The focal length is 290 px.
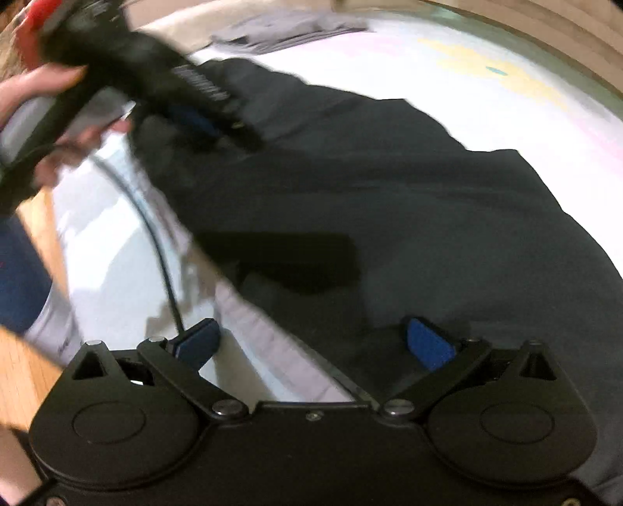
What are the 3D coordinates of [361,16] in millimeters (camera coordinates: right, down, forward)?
(116, -686, 602)

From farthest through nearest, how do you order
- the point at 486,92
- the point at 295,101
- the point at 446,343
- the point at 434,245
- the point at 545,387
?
the point at 486,92 > the point at 295,101 > the point at 434,245 > the point at 446,343 > the point at 545,387

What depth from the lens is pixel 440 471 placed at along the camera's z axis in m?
0.041

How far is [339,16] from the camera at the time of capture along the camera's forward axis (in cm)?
44.9

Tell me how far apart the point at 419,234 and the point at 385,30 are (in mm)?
617

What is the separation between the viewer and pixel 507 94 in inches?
12.40

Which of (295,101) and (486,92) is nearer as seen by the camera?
(295,101)

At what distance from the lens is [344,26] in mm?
450

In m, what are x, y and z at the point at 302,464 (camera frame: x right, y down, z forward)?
(-0.003, 0.038, 0.045)

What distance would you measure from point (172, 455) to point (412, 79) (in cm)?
40.3

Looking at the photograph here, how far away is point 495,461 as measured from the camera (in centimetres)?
3.8

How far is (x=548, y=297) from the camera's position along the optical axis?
128 millimetres

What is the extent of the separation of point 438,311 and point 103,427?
0.465ft

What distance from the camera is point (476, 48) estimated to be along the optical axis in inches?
19.06

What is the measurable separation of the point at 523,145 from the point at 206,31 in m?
0.612

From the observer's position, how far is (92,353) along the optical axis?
0.069 m

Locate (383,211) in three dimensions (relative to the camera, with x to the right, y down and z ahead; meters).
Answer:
(0.037, -0.028, 0.164)

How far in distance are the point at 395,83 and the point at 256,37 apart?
27.0 centimetres

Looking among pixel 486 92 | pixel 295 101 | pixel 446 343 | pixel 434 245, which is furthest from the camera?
pixel 486 92

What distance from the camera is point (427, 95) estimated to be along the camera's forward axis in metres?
0.274

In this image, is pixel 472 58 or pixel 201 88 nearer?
pixel 201 88

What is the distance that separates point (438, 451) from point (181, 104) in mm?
144
